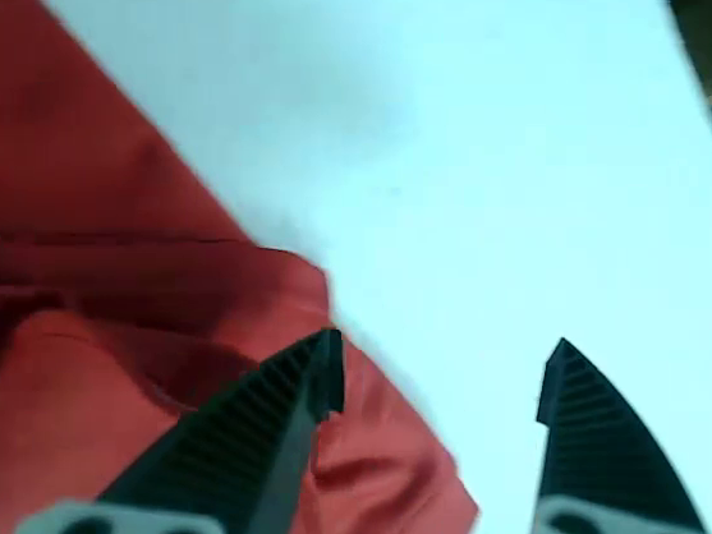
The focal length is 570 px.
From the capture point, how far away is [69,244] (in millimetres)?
162

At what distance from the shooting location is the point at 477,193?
0.695 feet

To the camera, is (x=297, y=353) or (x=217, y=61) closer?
(x=297, y=353)

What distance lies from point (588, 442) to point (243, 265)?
11.2cm

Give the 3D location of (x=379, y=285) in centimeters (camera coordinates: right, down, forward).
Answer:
(0.8, 0.6, 20.1)

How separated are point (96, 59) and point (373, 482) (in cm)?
15.4

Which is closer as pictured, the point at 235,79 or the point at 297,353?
the point at 297,353

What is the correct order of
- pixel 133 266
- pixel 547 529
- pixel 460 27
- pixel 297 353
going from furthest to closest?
1. pixel 460 27
2. pixel 133 266
3. pixel 297 353
4. pixel 547 529

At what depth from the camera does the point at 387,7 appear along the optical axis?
19.6cm

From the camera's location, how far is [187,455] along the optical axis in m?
0.092

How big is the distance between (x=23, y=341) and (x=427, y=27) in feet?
0.518

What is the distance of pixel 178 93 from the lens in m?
0.176

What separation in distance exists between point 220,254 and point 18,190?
5.5cm

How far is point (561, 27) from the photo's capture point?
21.8cm

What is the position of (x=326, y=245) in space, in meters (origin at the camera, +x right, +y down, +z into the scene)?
(-0.010, -0.007, 0.193)

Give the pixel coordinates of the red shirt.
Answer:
(93, 383)

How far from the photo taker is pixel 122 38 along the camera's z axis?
0.170 m

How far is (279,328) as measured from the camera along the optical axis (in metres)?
0.179
